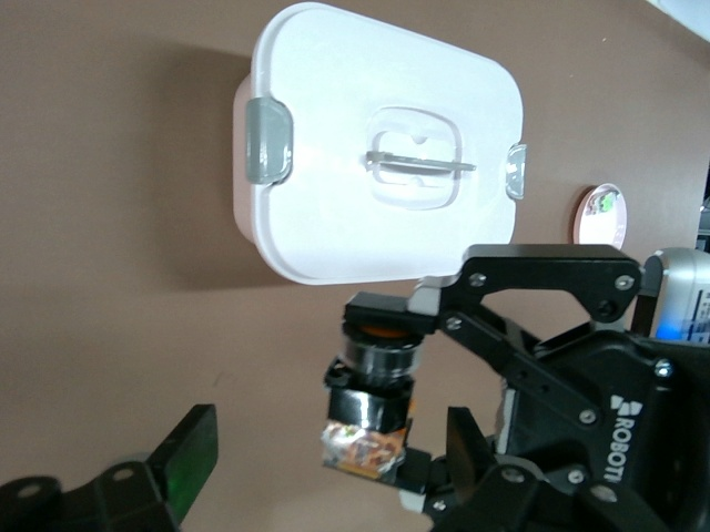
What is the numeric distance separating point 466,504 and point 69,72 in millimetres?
466

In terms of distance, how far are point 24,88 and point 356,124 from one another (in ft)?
0.944

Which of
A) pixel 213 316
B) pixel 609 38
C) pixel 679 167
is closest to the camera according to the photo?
pixel 213 316

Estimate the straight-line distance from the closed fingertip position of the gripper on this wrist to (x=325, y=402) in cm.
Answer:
43.5

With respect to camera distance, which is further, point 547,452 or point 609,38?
point 609,38

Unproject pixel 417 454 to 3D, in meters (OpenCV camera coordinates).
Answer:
(0.028, 0.088, 0.205)

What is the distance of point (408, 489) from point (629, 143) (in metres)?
1.000

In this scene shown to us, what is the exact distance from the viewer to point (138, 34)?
0.407 m

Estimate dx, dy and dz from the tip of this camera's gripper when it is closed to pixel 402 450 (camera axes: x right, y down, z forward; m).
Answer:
(0.030, 0.018, 0.028)

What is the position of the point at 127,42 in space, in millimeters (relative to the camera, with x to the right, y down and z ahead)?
(-219, -216, 403)

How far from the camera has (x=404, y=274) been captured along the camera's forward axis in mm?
433

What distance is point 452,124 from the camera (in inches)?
17.40

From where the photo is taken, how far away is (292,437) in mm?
561

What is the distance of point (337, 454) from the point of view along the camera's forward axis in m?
0.193

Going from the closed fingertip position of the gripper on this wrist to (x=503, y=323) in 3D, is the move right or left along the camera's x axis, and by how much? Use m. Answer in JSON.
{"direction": "right", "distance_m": 0.071}

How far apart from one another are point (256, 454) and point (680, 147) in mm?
1197

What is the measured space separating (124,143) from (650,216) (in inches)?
43.80

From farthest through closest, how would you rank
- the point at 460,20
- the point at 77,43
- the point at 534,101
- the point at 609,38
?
1. the point at 609,38
2. the point at 534,101
3. the point at 460,20
4. the point at 77,43

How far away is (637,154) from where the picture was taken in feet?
3.124

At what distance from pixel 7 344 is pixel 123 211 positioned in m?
0.156

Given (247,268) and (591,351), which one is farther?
(247,268)

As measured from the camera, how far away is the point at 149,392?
0.458 m

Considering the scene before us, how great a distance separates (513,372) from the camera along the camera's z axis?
0.548 ft

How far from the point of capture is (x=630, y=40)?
870 millimetres

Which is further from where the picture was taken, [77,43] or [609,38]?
[609,38]

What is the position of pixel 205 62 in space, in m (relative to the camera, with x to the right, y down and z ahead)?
(-0.158, -0.216, 0.443)

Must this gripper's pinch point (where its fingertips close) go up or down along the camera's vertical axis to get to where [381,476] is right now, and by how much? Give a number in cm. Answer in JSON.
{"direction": "down", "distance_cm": 3.0}
